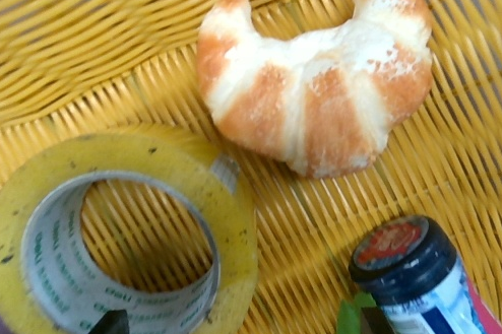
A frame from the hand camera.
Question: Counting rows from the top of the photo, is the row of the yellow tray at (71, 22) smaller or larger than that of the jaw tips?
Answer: smaller

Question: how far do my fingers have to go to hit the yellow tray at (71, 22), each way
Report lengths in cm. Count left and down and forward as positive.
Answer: (6.6, -11.8, 0.1)

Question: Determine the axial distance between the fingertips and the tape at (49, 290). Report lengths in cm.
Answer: 1.1

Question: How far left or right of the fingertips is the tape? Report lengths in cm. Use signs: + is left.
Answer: 8.8

